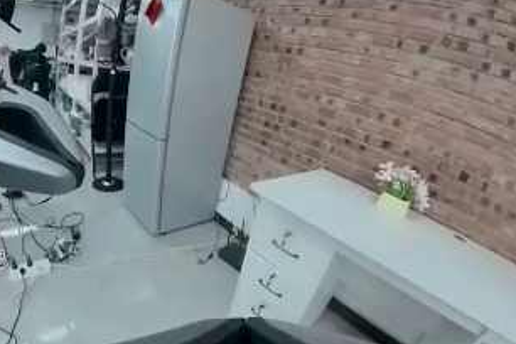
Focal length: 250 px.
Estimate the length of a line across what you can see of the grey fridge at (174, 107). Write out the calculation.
Actual span ~ 71.4 cm
Edge pixels: (128, 99), (233, 118)
Span in the image = sqrt((233 - 128)**2 + (118 - 99)**2) = 107 px
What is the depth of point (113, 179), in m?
2.25
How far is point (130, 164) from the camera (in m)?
1.75
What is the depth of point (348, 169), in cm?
130.9
